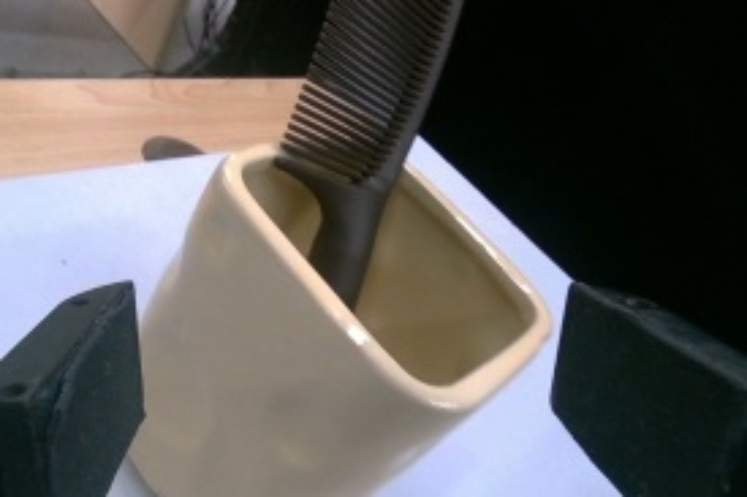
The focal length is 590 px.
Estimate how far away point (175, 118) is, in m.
0.403
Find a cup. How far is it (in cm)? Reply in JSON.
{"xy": [305, 392], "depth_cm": 13.3}
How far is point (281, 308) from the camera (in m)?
0.131
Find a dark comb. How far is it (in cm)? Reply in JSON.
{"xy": [389, 25], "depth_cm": 15.4}
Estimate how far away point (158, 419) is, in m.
0.176
